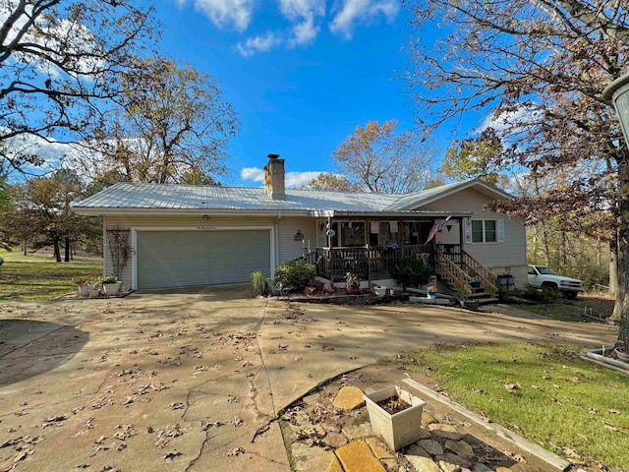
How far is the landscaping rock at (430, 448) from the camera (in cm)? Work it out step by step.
Edge pixels: (422, 439), (441, 454)
Physical span ~ 19.2 cm
Apparent span = sqrt((441 - 422)**2 + (454 - 439)**2) = 24 px
Focal length ~ 310 px
Distance from the camera = focal length * physical span / apparent span = 310 * 19.2 / 24 = 248.0 cm
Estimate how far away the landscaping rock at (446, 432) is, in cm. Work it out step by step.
Edge pixels: (428, 427), (461, 434)
Physical span ~ 28.8 cm
Apparent span = sqrt((461 - 428)**2 + (434 - 427)**2) = 34 px
Distance from the camera = focal length * physical span / apparent span = 310 * 28.8 / 34 = 262.6 cm
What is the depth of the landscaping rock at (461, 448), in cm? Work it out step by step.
Edge pixels: (445, 441), (474, 454)
Physical span ~ 25.3 cm
Apparent span = sqrt((474 - 445)**2 + (454 - 441)**2) = 32 px
Distance from the camera = focal length * physical span / apparent span = 310 * 25.3 / 32 = 245.1 cm
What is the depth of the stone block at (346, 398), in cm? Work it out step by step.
Edge pixels: (333, 401), (364, 401)
Physical span ~ 32.2 cm
Apparent span = 364 - 333 = 31 px
Distance from the camera = focal length * physical span / apparent span = 310 * 32.2 / 31 = 322.0 cm
